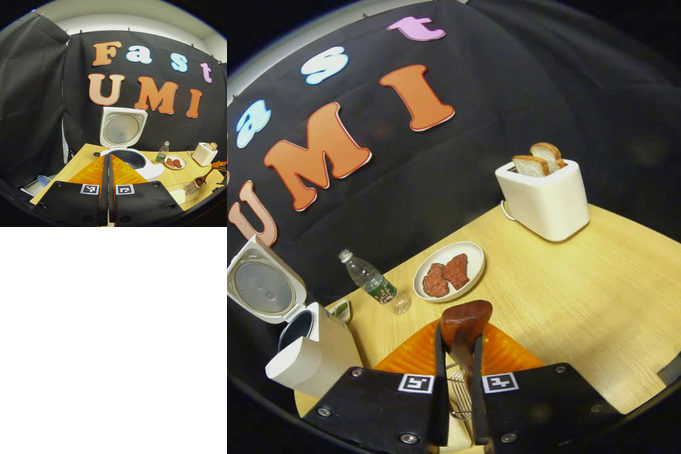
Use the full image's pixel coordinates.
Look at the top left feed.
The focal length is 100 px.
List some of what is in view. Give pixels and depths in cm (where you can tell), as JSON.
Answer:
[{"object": "white rice cooker", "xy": [149, 168], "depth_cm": 30.8}, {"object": "chopstick holder", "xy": [190, 188]}, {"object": "wooden spoon", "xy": [204, 178]}]

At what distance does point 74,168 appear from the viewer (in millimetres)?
467

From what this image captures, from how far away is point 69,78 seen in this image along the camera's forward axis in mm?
841

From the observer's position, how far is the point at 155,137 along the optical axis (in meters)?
0.831

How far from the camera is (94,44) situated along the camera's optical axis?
0.760 m

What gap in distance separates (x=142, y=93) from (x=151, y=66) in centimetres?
29.8

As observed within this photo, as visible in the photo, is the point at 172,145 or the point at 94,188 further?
the point at 172,145

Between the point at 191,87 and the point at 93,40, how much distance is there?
110.4cm

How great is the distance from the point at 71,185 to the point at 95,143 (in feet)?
3.182

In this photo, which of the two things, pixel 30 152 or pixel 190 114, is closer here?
pixel 30 152

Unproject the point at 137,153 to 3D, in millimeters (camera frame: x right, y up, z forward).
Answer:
(129, -238, 489)

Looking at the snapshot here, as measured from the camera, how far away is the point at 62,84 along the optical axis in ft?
2.806

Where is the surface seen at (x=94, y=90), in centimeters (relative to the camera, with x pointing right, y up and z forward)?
(-16.8, 23.1, 84.8)

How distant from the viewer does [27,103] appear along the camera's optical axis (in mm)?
485

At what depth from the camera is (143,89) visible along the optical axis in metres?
0.775

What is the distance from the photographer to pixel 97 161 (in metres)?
0.123

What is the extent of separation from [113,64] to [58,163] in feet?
4.195

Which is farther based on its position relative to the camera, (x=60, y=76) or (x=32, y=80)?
(x=60, y=76)
